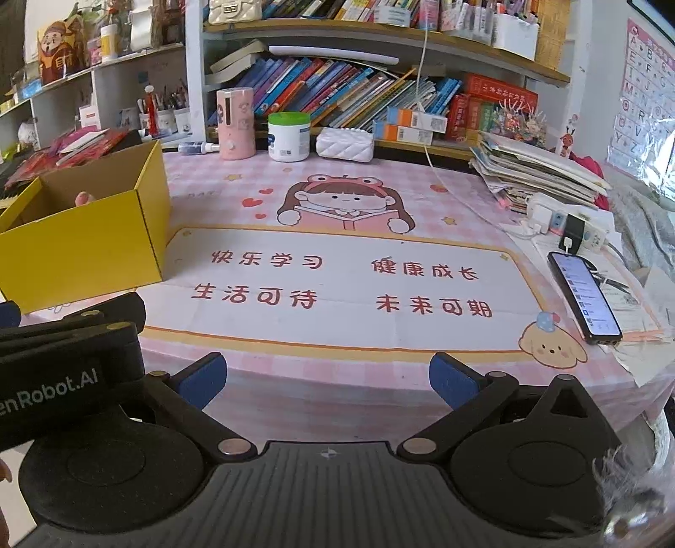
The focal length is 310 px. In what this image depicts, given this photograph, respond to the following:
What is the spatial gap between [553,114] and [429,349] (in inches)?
30.85

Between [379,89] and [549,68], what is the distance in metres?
0.460

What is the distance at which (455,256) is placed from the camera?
40.2 centimetres

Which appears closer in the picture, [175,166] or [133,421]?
[133,421]

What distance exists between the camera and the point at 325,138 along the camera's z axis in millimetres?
630

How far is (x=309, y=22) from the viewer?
0.522 m

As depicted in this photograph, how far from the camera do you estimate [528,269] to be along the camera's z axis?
391 mm

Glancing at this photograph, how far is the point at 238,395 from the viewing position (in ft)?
0.890

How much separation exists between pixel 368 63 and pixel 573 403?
797 millimetres

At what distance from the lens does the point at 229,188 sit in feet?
1.738

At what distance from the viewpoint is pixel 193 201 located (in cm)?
49.2

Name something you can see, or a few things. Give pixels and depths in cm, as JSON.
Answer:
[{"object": "phone", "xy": [584, 291], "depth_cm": 32.1}, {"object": "power strip", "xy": [557, 219], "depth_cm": 45.1}]

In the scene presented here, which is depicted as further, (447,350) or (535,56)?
(535,56)

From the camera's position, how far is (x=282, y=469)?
0.049 metres

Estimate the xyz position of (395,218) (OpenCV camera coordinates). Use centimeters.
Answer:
(10.6, -9.3, 46.9)

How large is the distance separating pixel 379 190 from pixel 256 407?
0.428 m

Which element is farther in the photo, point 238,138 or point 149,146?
point 238,138

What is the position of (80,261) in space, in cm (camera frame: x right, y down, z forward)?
(-27.0, -2.0, 27.0)
